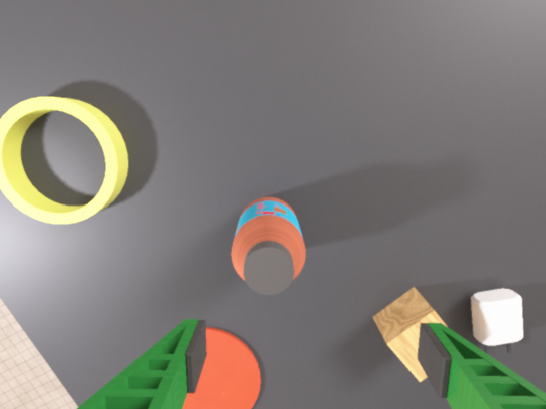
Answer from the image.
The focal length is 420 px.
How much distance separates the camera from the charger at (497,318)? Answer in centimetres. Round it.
I'd estimate 33 centimeters.

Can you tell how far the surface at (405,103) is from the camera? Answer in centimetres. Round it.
Approximately 32 centimeters.

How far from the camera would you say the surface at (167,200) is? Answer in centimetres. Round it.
Depth: 33 centimeters.

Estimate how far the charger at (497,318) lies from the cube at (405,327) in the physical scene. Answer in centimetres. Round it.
About 8 centimeters.

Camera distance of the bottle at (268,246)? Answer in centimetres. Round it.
Estimated at 24 centimeters.

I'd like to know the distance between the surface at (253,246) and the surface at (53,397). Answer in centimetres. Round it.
Around 152 centimeters, point to point.

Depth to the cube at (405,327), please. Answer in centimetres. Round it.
Roughly 32 centimeters from the viewpoint.

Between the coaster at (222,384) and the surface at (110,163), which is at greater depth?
I think the coaster at (222,384).

